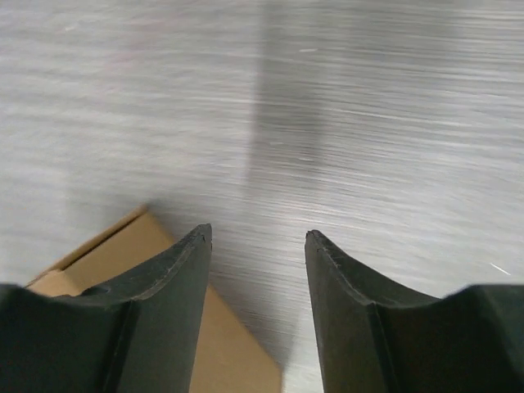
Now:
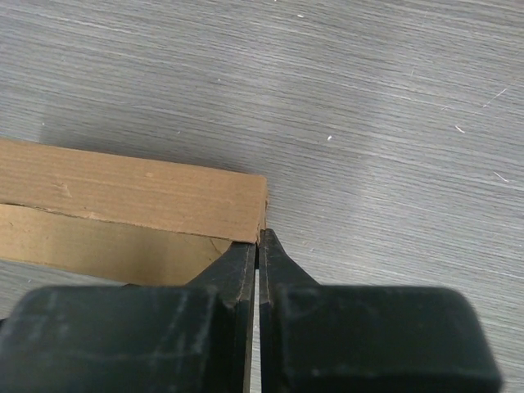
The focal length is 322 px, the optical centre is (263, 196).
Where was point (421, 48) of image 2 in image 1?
[453, 187]
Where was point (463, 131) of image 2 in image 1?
[504, 271]
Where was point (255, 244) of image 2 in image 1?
on the gripper
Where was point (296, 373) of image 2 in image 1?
on the gripper
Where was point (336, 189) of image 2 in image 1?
hidden
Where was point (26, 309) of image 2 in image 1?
on the gripper
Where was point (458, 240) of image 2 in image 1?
hidden
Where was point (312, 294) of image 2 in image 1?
on the gripper
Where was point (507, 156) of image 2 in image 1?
out of view
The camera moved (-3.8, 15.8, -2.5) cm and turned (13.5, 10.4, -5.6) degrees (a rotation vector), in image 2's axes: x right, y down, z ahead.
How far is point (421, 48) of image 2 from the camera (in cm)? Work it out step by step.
Match in image 1: (453, 187)
Lens distortion: small
Corrected for the turn = (453, 187) rotated by (-13.5, -10.4, 5.6) degrees = (381, 276)
Disparity in y = 276 - 48 = 228 px
Pixels from centre = 276 - 196 = 80 px
Depth = (focal length · move down - pixels from centre · move ahead) / disparity = (322 · 15.8 - 80 · (-2.5)) / 228 = (5087.6 - (-200)) / 228 = 5287.6 / 228 = 23.2 cm
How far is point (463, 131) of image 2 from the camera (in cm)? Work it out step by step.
Match in image 1: (504, 271)
Lens distortion: small
Corrected for the turn = (504, 271) rotated by (-13.5, -10.4, 5.6) degrees = (428, 364)
Disparity in y = 364 - 131 = 233 px
Pixels from centre = 364 - 196 = 168 px
Depth = (focal length · move down - pixels from centre · move ahead) / disparity = (322 · 15.8 - 168 · (-2.5)) / 233 = (5087.6 - (-420)) / 233 = 5507.6 / 233 = 23.6 cm
